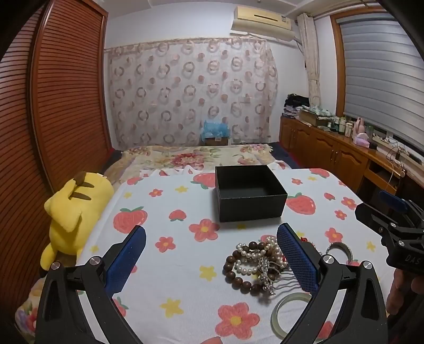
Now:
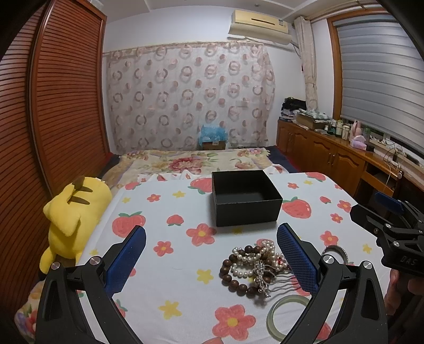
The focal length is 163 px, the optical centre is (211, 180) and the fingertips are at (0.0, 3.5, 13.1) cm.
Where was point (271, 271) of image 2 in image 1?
[275, 268]
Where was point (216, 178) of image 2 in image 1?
[219, 172]
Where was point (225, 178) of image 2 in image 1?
[228, 173]
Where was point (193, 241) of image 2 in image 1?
[196, 237]
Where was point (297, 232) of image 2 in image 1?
[297, 232]
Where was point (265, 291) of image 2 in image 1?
[269, 288]
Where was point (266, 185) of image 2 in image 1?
[270, 181]
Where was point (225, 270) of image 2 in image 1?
[229, 267]
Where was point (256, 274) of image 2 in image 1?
[261, 271]
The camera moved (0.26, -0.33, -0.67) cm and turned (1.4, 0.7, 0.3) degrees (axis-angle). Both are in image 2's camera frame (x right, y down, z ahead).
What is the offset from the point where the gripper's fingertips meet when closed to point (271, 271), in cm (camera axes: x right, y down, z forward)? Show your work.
Same point in image 1: (275, 268)
Lens distortion: too large to triangulate
Estimated depth ~ 20.2 cm
Right of the camera ~ 8.8 cm
Down from the camera ~ 13.4 cm
Offset = (right, down, depth) - fingertips = (8.8, 13.4, 20.2) - (0.0, 3.5, 13.1) = (8.8, 9.9, 7.1) cm
Would closing now pinch that exact spot? no
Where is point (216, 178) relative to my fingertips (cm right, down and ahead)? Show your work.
Same point in image 1: (219, 172)
Lens distortion: small
Without the rotation = (219, 172) rotated by (-1.4, -0.7, -0.3) degrees = (217, 176)
Parallax in y = 176 - 178 = -2 px, too small to triangulate
Estimated depth ~ 38.9 cm
Right of the camera = (x - centre x) * depth / focal length = (216 - 211) * 38.9 / 163 = 1.2 cm
Down from the camera = (y - centre y) * depth / focal length = (178 - 180) * 38.9 / 163 = -0.5 cm
Offset = (right, down, depth) - fingertips = (1.2, -0.5, 38.9) - (0.0, 3.5, 13.1) = (1.2, -4.0, 25.8) cm
Would closing now pinch that exact spot? no
